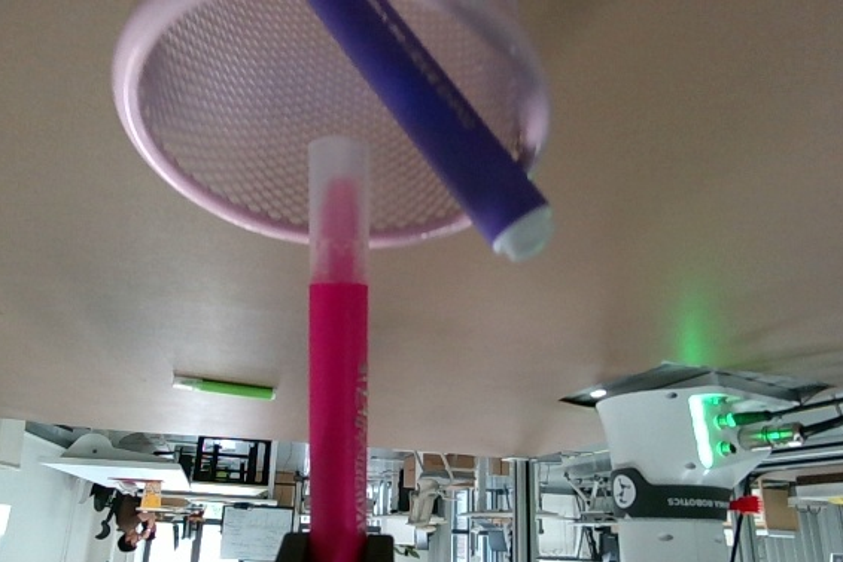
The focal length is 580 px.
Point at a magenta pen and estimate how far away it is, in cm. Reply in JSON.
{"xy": [337, 395], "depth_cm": 13.7}
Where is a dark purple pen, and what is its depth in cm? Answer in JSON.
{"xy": [419, 112], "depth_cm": 11.9}
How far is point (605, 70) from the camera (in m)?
0.22
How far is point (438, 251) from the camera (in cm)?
37.0
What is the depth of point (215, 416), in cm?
97.2
